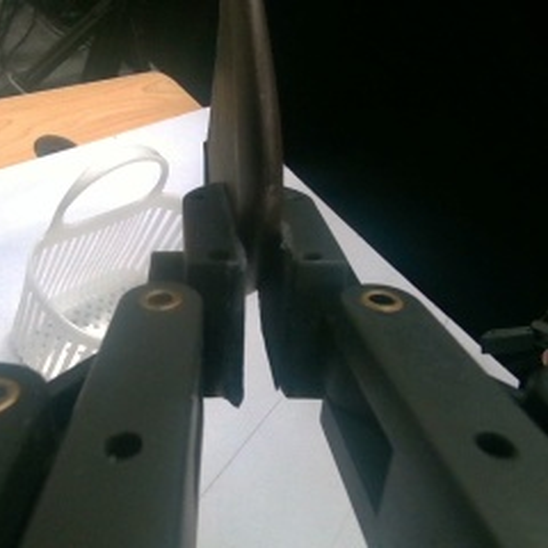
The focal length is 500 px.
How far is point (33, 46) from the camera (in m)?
1.56
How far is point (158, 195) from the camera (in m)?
0.34
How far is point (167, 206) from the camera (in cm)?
35.5
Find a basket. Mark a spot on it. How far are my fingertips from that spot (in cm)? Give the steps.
Where the fingertips would meet: at (232, 252), depth ≈ 10.8 cm
Basket: at (90, 254), depth ≈ 33.6 cm
Forward = object depth - fingertip depth = 33.6 - 10.8 = 22.8 cm
Right of the fingertips ≈ -8.6 cm
Down from the fingertips ≈ -0.9 cm
Total distance = √(forward² + right² + down²) = √(22.8² + (-8.6)² + (-0.9)²) = 24.4 cm
